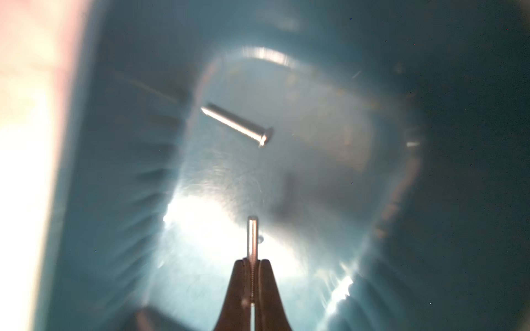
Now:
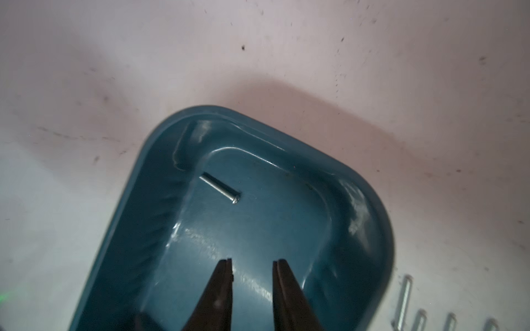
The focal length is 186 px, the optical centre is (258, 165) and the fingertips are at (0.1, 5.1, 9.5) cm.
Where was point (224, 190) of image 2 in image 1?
[243, 127]
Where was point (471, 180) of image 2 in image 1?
out of view
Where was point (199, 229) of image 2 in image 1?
[211, 191]
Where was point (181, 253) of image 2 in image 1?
[188, 227]
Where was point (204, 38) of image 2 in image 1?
out of view
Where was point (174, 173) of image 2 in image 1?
[159, 102]
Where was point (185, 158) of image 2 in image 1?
[172, 76]
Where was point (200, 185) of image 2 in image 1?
[205, 124]
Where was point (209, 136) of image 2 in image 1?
[208, 33]
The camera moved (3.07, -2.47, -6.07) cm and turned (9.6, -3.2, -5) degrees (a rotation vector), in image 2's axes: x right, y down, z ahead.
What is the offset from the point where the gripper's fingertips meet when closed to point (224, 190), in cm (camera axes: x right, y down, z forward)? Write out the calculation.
Same point in image 1: (243, 127)
Lens distortion: small
Corrected for the turn = (243, 127) rotated by (-9.6, 3.2, 5) degrees = (256, 158)
Shift in x = 256 − 224 = 32 px
Pixels from centre = 256 − 258 = -2 px
Depth = (focal length × move right − pixels from centre × move ahead) ÷ shift = (186 × 3.07 − (-2) × (-6.07)) ÷ 32 = (571.02 − 12.14) ÷ 32 = 558.88 ÷ 32 = 17.5 cm
Right of the camera ≈ -3.2 cm
Down from the camera ≈ 2.2 cm
Offset = (right, down, depth) − fingertips = (-3.2, 2.2, 17.5) − (0.1, 5.1, 9.5) = (-3.3, -2.9, 8.0) cm
Between the fingers? no
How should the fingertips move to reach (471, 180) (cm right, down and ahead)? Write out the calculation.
Same point in image 1: out of view, so can't triangulate
Depth ≈ 15.0 cm
Right of the camera = (x − centre x) × depth ÷ focal length = (471 − 258) × 15.0 ÷ 186 = 17.2 cm
Down from the camera = (y − centre y) × depth ÷ focal length = (180 − 165) × 15.0 ÷ 186 = 1.2 cm
Offset = (right, down, depth) − fingertips = (17.2, 1.2, 15.0) − (0.1, 5.1, 9.5) = (17.1, -3.9, 5.5) cm
Between the fingers? no
